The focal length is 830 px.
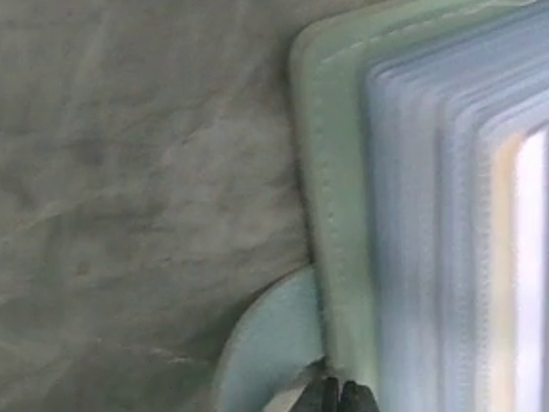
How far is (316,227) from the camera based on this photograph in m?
0.132

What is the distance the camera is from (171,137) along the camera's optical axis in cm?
11.6

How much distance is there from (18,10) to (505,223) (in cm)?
7.0

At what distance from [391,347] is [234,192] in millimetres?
43

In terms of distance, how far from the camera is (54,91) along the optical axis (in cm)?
10.6

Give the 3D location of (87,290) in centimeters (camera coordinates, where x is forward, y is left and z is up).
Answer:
(12.3, 2.7, -1.2)

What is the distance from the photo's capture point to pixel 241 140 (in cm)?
12.1

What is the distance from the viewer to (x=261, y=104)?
0.393 ft

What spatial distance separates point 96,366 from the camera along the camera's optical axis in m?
0.130

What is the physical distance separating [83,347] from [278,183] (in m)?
0.039

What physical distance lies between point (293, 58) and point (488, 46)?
1.11 inches

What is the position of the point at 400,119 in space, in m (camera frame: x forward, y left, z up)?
(0.118, -0.018, 0.012)

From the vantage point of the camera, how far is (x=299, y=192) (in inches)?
5.14

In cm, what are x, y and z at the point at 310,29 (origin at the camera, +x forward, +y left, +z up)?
(11.6, -0.5, 2.4)

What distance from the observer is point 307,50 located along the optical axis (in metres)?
0.117

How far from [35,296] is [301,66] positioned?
4.9 centimetres

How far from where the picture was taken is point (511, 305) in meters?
0.131
